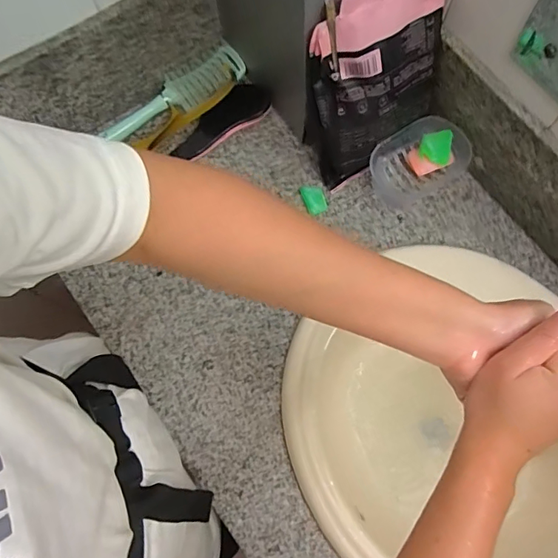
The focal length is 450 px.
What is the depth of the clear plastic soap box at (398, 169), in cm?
67.8
